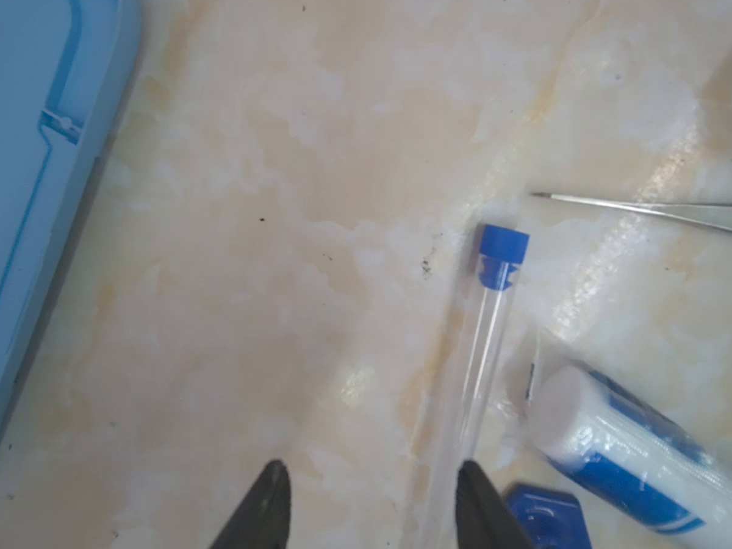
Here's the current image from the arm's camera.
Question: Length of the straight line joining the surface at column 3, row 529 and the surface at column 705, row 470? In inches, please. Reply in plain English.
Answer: About 11.1 in, straight-line.

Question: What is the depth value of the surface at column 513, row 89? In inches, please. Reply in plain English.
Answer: Around 5.6 in.

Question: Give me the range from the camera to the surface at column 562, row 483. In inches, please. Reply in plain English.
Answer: 6.6 in, roughly.

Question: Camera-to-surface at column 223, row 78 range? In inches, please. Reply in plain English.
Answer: About 5.8 in.

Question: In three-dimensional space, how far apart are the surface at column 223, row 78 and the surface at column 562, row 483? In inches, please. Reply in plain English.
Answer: They're about 7.7 in apart.

